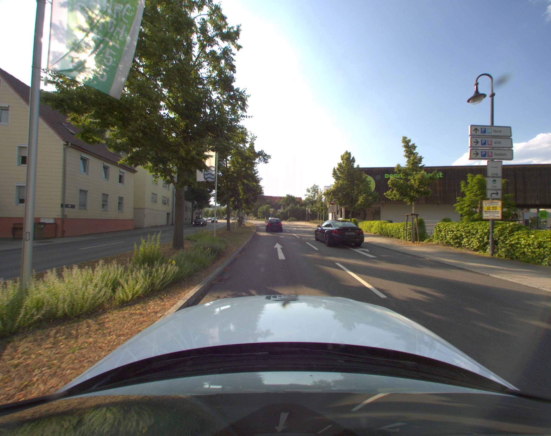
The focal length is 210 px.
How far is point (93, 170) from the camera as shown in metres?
18.3

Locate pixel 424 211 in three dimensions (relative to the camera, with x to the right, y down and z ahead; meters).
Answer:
(23.63, -0.86, 33.59)

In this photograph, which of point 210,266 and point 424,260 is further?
point 424,260

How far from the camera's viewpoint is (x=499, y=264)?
21.0ft

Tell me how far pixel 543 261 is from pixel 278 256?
8.11 metres

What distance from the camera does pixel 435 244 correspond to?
10.4 meters

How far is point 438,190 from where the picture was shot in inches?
1170

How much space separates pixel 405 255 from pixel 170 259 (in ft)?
27.5

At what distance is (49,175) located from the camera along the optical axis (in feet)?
49.5

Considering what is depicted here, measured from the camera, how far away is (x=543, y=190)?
27.8m

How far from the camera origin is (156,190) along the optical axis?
31.0 m

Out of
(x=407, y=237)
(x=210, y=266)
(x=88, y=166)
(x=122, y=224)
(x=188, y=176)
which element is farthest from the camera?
(x=122, y=224)

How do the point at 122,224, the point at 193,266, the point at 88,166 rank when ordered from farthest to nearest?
the point at 122,224 → the point at 88,166 → the point at 193,266

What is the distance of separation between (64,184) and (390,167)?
119 ft

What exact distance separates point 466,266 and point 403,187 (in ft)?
18.8

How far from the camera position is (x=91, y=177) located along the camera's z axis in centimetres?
1796

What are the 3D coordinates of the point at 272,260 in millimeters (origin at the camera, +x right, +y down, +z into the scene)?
(-259, 1539, 7367)

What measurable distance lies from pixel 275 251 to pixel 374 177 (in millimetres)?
27157

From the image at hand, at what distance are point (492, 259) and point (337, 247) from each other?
18.1ft

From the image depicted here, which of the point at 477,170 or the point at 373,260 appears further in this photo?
the point at 477,170

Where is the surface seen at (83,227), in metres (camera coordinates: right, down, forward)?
(-16.25, 0.86, 17.07)

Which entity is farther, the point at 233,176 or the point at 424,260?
the point at 233,176

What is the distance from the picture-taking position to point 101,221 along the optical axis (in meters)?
19.1
